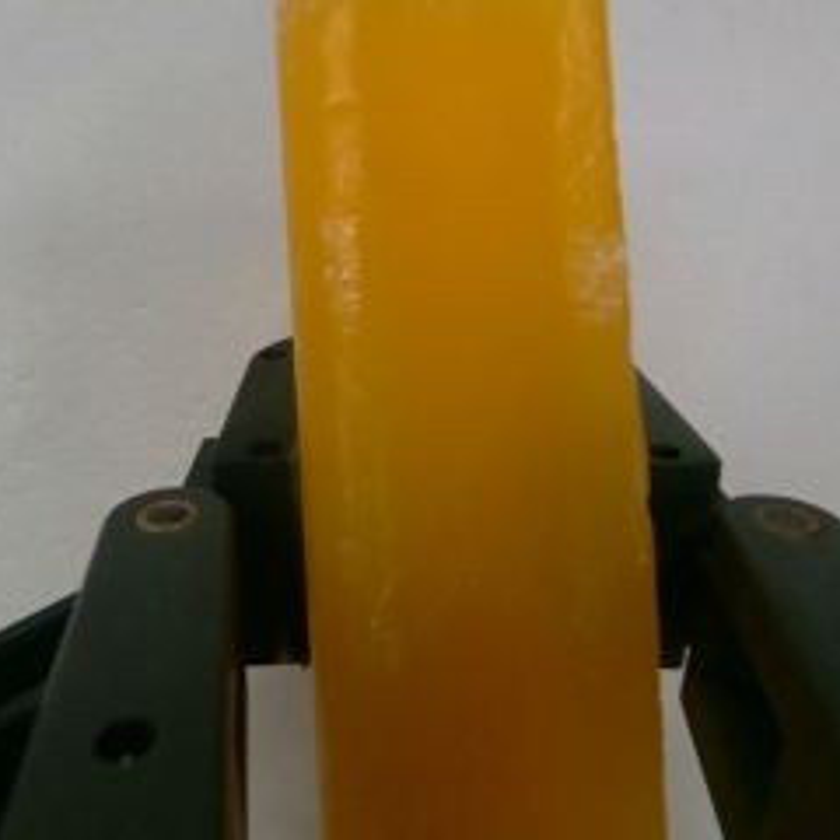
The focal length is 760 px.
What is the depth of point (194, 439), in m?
0.130
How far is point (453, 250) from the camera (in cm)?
7.4
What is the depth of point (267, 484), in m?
0.083
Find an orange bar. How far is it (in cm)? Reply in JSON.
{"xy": [474, 463], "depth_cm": 7.4}
